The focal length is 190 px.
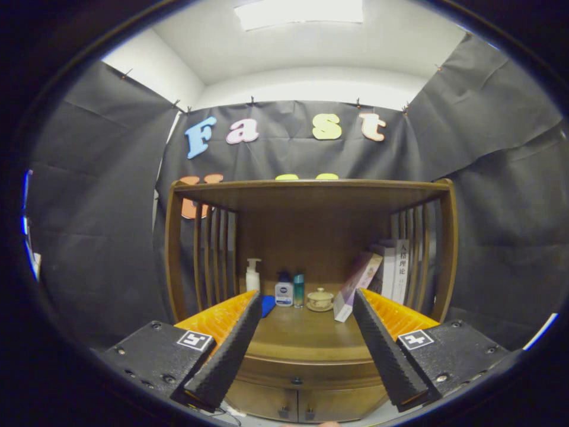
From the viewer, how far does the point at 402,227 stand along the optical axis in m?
0.452

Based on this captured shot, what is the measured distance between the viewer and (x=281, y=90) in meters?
1.355

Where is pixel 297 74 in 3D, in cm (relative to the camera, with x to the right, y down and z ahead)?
(5.9, -162.6, 142.3)

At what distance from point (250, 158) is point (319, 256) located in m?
0.862

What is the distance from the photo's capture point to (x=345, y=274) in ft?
1.892

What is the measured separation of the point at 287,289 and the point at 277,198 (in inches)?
14.29

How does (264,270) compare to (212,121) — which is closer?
(264,270)

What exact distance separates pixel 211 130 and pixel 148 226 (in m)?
0.869

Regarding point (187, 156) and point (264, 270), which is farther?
point (187, 156)

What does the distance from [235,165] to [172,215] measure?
0.862 meters

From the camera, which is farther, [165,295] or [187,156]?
[187,156]

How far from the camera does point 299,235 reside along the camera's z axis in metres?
0.624

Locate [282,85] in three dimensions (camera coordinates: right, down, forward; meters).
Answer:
(-0.072, -1.356, 1.379)

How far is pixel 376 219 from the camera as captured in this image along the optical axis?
1.881 ft

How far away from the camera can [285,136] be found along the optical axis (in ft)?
3.853

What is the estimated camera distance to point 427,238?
0.318m

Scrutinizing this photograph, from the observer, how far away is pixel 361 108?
117.3 cm

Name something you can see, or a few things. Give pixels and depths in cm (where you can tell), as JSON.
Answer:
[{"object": "wooden cabinet", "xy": [310, 237], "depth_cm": 61.6}, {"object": "drawer", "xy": [304, 372]}]
